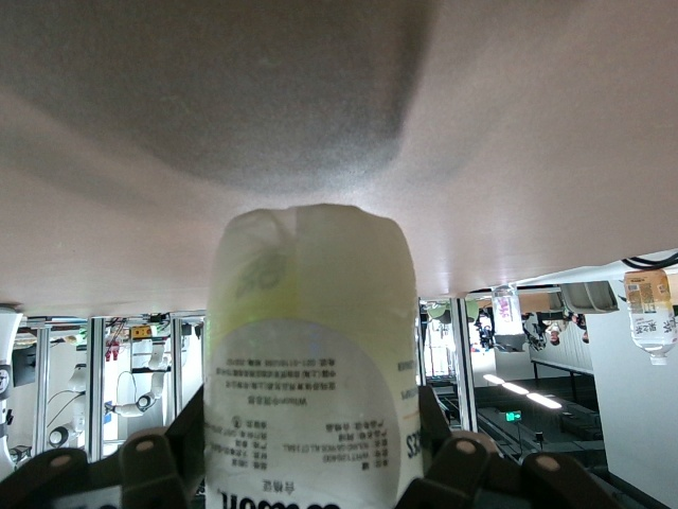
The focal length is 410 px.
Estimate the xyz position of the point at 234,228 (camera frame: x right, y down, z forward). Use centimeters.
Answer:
(-3.2, -0.9, 12.3)

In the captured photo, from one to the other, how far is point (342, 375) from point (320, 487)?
0.091ft

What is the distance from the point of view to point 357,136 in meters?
0.126

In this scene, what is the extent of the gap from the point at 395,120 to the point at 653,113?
0.260 feet

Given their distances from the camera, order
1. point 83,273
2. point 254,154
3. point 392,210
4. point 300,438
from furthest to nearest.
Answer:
point 83,273 > point 392,210 > point 254,154 > point 300,438

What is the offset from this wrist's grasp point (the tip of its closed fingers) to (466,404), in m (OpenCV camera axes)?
(0.411, 0.406, 1.154)

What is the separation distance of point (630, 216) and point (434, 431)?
24.0 centimetres

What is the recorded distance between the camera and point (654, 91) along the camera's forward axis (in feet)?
0.362

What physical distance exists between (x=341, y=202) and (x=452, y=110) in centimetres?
8.7

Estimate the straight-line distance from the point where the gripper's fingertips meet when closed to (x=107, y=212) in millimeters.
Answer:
132

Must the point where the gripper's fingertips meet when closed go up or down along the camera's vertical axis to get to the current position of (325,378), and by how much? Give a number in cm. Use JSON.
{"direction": "up", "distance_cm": 3.1}

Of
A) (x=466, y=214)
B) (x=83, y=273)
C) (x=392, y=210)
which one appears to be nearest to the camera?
(x=392, y=210)

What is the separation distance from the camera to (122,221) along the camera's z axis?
0.667 ft

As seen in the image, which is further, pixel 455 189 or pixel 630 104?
pixel 455 189

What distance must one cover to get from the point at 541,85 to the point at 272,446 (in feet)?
0.376

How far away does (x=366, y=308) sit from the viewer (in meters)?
0.114

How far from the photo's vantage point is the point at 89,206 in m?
0.177

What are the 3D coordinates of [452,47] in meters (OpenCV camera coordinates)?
(0.023, -0.045, 0.086)

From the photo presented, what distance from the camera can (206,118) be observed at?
109 millimetres

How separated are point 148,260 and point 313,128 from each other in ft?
0.843

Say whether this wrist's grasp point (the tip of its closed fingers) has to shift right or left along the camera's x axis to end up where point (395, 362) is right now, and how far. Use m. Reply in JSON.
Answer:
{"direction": "right", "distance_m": 0.025}

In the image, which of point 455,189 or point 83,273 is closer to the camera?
point 455,189

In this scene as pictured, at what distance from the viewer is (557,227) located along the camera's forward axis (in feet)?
0.971

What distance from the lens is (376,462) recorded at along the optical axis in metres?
0.107

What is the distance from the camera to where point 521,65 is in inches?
3.71

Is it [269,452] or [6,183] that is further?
[6,183]

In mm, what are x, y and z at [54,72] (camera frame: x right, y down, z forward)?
(-61, -39, 86)
